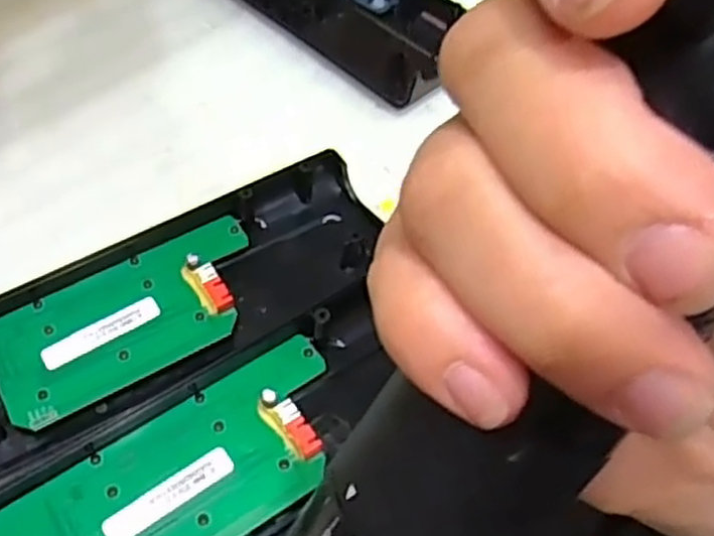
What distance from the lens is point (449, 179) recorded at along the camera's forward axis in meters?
0.108

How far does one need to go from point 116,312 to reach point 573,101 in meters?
0.244

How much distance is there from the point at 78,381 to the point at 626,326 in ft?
0.775

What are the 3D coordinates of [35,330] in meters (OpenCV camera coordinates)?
(-0.130, 0.026, 0.296)

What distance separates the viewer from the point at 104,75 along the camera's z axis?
1.306ft

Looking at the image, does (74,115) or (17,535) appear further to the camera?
(74,115)

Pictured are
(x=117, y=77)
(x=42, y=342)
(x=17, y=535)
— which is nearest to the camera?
(x=17, y=535)

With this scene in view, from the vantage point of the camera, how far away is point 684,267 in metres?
0.097

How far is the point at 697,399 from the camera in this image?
10.2cm

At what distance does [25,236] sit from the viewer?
338mm

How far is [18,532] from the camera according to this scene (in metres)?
0.253

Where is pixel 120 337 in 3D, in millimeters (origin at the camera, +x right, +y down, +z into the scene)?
(-95, 28, 299)

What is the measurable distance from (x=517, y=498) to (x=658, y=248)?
50mm

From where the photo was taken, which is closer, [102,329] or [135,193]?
[102,329]

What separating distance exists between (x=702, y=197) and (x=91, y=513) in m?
0.229

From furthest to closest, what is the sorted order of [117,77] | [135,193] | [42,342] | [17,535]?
[117,77] > [135,193] > [42,342] > [17,535]

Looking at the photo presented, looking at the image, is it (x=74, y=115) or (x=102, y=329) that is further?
(x=74, y=115)

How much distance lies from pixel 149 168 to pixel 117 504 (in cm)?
16.2

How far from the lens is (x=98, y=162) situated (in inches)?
14.28

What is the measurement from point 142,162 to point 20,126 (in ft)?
0.248

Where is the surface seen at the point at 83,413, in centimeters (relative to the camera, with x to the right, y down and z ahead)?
(-10.6, 5.7, 28.7)

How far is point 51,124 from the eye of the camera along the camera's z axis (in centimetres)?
37.7

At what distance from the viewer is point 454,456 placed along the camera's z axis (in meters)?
0.126
